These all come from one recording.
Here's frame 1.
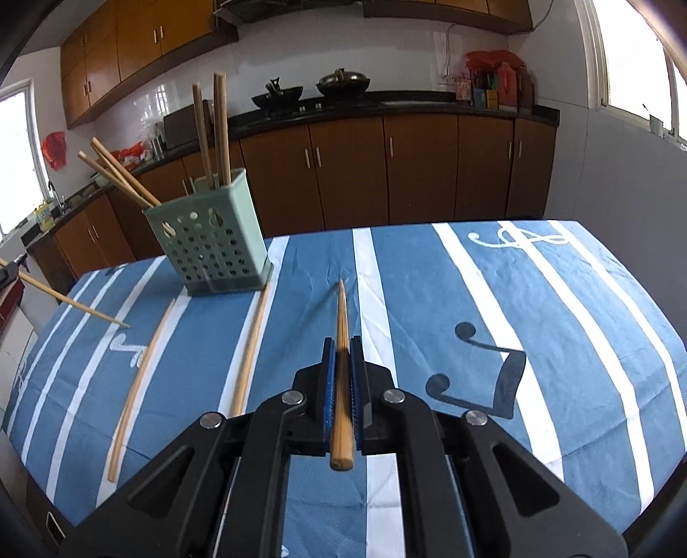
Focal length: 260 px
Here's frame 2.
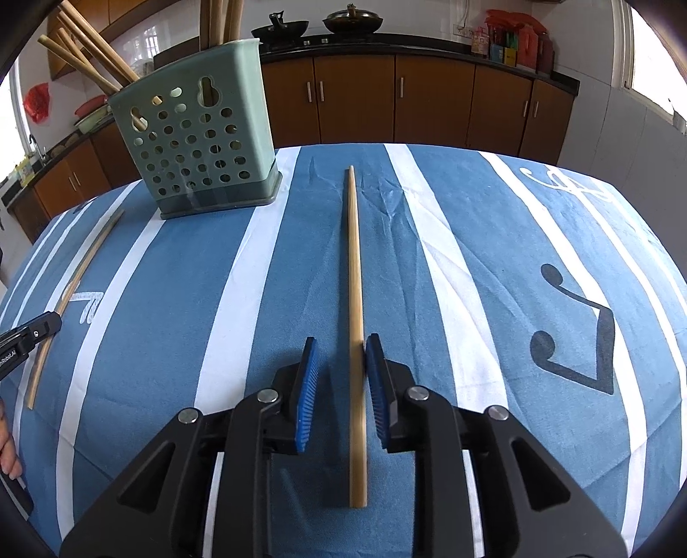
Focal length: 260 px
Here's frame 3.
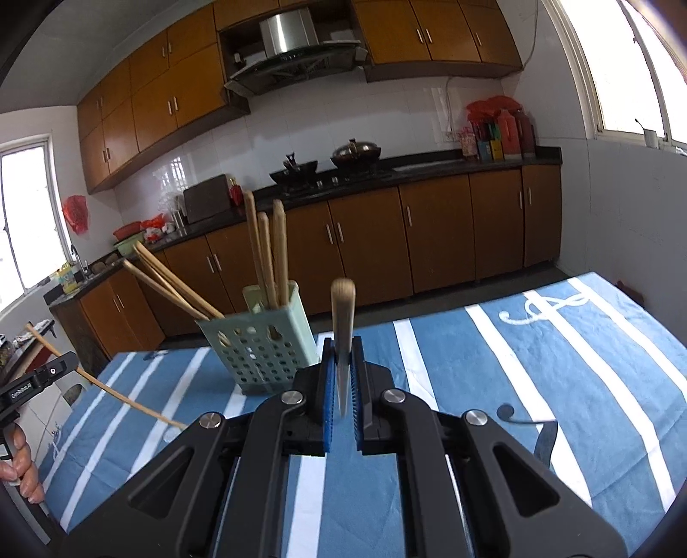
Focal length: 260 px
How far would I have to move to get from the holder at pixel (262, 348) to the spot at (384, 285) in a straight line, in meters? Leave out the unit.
1.308
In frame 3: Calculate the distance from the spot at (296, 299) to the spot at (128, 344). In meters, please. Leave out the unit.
1.841
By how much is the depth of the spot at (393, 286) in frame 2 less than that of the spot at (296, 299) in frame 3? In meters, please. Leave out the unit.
0.155
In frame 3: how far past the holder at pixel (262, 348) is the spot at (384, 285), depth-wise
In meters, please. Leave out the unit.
1.260
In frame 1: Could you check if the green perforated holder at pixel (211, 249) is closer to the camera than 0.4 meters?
yes
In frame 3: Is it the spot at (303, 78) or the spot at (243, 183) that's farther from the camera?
spot at (243, 183)
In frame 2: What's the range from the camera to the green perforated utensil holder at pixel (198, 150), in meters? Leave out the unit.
0.176
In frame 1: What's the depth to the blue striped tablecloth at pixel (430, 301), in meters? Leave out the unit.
0.286
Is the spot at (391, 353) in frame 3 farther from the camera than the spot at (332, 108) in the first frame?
no
